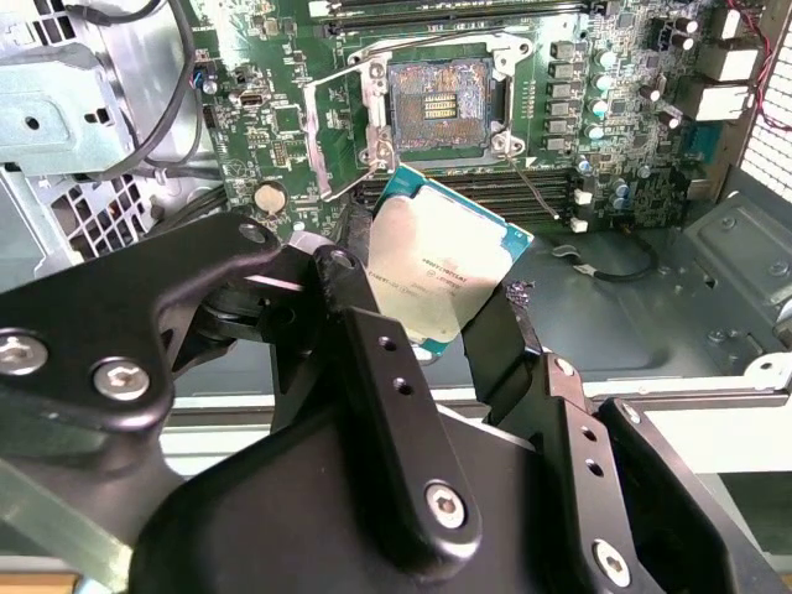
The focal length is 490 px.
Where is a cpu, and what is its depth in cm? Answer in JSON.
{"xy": [437, 275], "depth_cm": 14.6}
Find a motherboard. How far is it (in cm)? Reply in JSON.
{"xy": [619, 98], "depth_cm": 28.4}
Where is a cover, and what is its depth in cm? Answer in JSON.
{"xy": [327, 130], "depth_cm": 30.0}
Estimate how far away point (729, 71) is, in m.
0.249
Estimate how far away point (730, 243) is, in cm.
25.2
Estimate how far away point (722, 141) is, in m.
0.279
